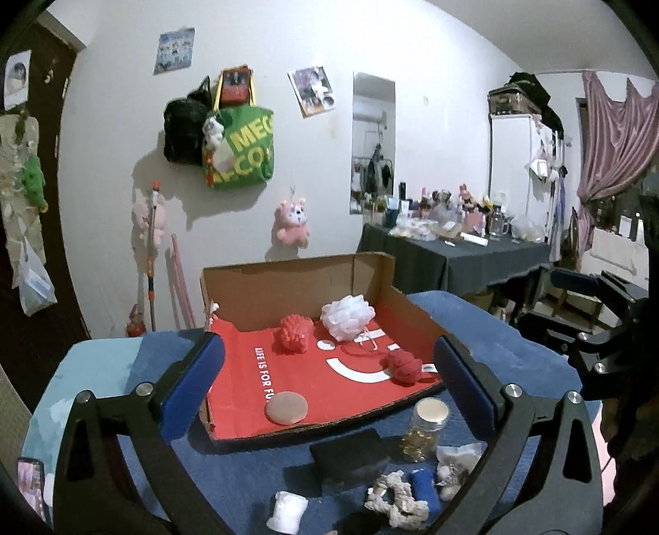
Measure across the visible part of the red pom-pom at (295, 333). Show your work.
Physical span ≈ 6.4 cm
Edges: (293, 352), (298, 315)
Span in the image = √((298 − 293)² + (352 − 315)²) = 37 px
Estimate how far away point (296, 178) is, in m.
1.261
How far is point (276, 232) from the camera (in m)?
1.312
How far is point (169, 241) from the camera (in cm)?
111.4
